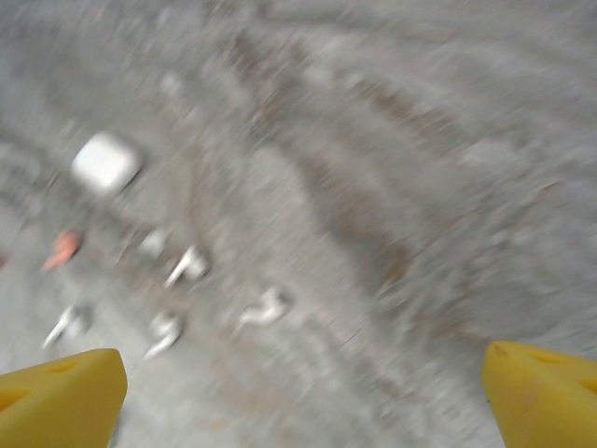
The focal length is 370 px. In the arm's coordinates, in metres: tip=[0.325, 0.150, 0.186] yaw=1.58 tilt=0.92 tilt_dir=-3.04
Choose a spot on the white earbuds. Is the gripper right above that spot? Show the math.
White earbuds: pixel (190, 264)
Where the gripper would land: (336, 390)
Error right in the picture ≈ -0.106 m
Error up in the picture ≈ 0.091 m
Picture right, in the arm's axes = (cos(yaw), sin(yaw)) = (cos(1.58), sin(1.58)) = (-0.009, 1.000)
Picture up, in the arm's axes = (-sin(yaw), cos(yaw)) = (-1.000, -0.009)
Move = error right × picture right + error up × picture up = -0.106 × (-0.009, 1.000) + 0.091 × (-1.000, -0.009) = (-0.090, -0.107) m
New position = tip + move = (0.325, 0.150) + (-0.090, -0.107) = (0.235, 0.043) m
Distance to move = √((-0.090)² + (-0.107)²) = 0.140 m
Lined up (within 0.02 m)? 0.140 ≥ 0.02, so no
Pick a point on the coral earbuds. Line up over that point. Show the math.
Coral earbuds: pixel (64, 248)
Where the gripper would land: (336, 390)
Error right in the picture ≈ -0.222 m
Error up in the picture ≈ 0.113 m
Picture right, in the arm's axes = (cos(yaw), sin(yaw)) = (cos(1.58), sin(1.58)) = (-0.009, 1.000)
Picture up, in the arm's axes = (-sin(yaw), cos(yaw)) = (-1.000, -0.009)
Move = error right × picture right + error up × picture up = -0.222 × (-0.009, 1.000) + 0.113 × (-1.000, -0.009) = (-0.111, -0.223) m
New position = tip + move = (0.325, 0.150) + (-0.111, -0.223) = (0.214, -0.073) m
Distance to move = √((-0.111)² + (-0.223)²) = 0.249 m
Lined up already (within 0.02 m)? 0.249 ≥ 0.02, so no
